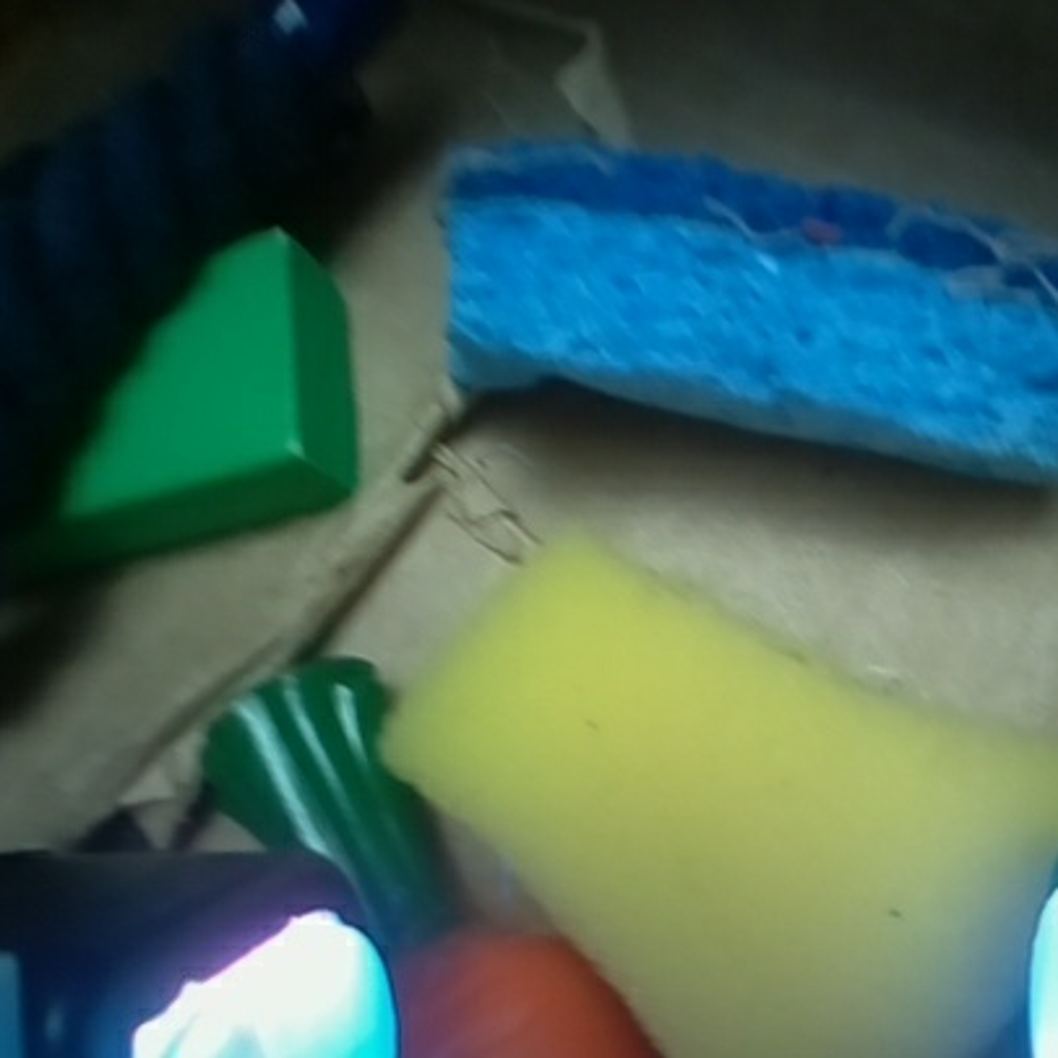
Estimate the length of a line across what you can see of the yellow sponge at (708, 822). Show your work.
Real size ≈ 5.5 cm
Endpoints: (435, 654), (1012, 1010)
Size in the image = √((1012 - 435)² + (1010 - 654)²) = 678 px
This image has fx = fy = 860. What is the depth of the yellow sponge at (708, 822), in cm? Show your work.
Depth = focal length × real size / size in the image = 860 × 5.5 / 678 = 7.0 cm
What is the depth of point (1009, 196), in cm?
10.0
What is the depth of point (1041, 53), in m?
0.09
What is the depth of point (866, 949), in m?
0.07
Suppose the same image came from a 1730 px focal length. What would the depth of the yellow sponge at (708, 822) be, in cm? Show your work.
Depth = focal length × real size / size in the image = 1730 × 5.5 / 678 = 14.0 cm
